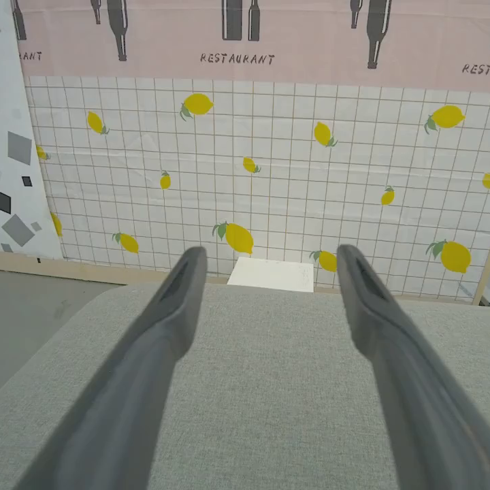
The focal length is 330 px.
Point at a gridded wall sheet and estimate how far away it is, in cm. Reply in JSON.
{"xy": [327, 165], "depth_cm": 84.5}
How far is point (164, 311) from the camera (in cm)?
8.1
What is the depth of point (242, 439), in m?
0.24
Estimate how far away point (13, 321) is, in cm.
95.1
